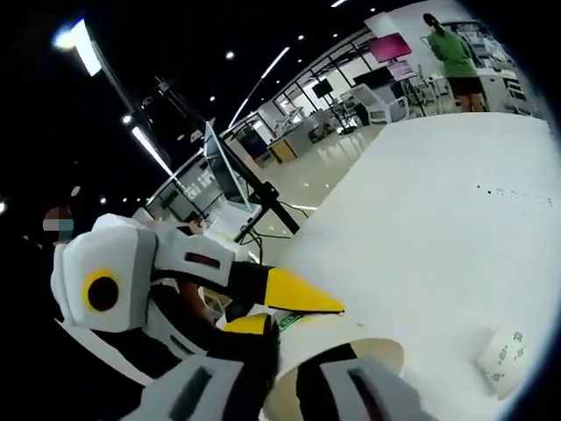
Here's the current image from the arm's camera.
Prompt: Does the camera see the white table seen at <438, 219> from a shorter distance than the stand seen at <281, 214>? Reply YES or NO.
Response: YES

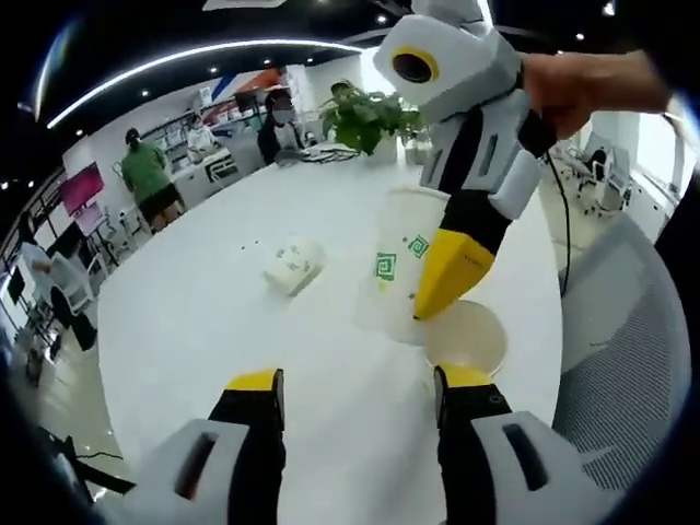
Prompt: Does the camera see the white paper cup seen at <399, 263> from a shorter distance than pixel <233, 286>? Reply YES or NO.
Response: YES

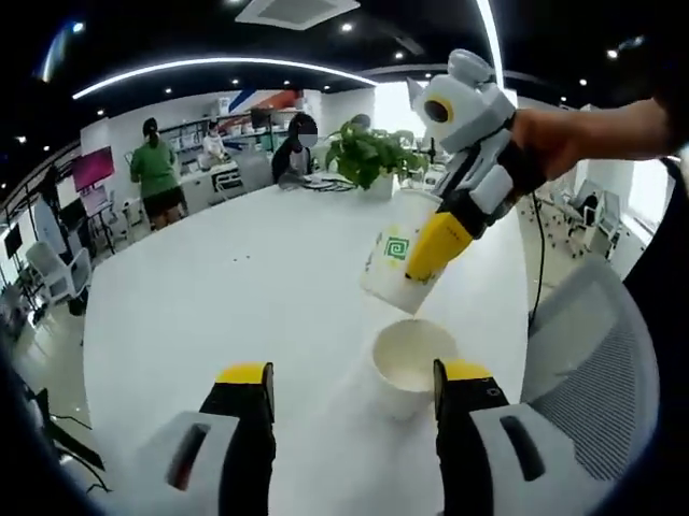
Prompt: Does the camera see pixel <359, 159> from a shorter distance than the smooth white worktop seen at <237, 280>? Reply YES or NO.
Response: NO

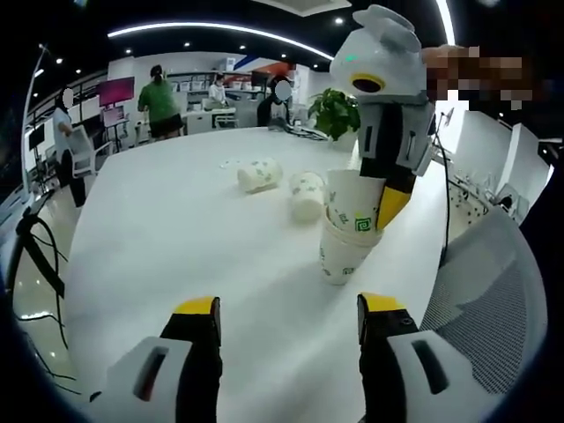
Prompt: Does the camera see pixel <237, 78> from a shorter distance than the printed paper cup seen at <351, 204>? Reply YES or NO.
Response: NO

